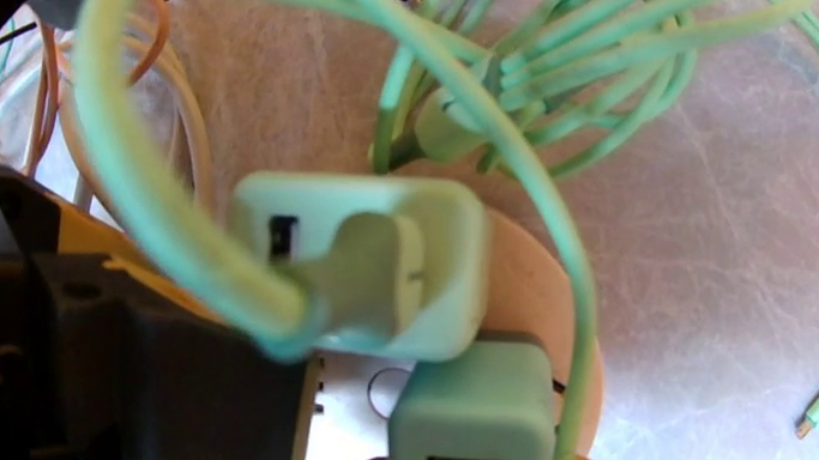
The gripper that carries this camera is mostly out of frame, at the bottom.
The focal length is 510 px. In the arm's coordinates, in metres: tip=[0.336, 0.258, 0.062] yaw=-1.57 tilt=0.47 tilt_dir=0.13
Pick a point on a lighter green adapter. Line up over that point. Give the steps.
Lighter green adapter: pixel (455, 235)
Going straight down, the gripper lands at: (481, 458)
Gap right in the picture ≈ -0.003 m
Gap up in the picture ≈ 0.045 m
Picture right, in the arm's axes = (cos(yaw), sin(yaw)) = (cos(-1.57), sin(-1.57)) = (0.001, -1.000)
Picture up, in the arm's axes = (-sin(yaw), cos(yaw)) = (1.000, 0.001)
Move = gap right × picture right + gap up × picture up = -0.003 × (0.001, -1.000) + 0.045 × (1.000, 0.001) = (0.045, 0.003) m
Target = tip + move = (0.336, 0.258) + (0.045, 0.003) = (0.381, 0.261) m
Distance to move = √(0.045² + 0.003²) = 0.045 m
Lined up already (within 0.02 m)? 0.045 ≥ 0.02, so no
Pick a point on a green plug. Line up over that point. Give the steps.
Green plug: pixel (473, 429)
Going straight down, the gripper lands at: (481, 458)
Gap right in the picture ≈ 0.000 m
Gap up in the picture ≈ 0.018 m
Picture right, in the arm's axes = (cos(yaw), sin(yaw)) = (cos(-1.57), sin(-1.57)) = (0.001, -1.000)
Picture up, in the arm's axes = (-sin(yaw), cos(yaw)) = (1.000, 0.001)
Move = gap right × picture right + gap up × picture up = 0.000 × (0.001, -1.000) + 0.018 × (1.000, 0.001) = (0.018, 0.000) m
Target = tip + move = (0.336, 0.258) + (0.018, 0.000) = (0.354, 0.258) m
Distance to move = √(0.018² + 0.000²) = 0.018 m
Lined up already (within 0.02 m)? 0.018 < 0.02, so yes
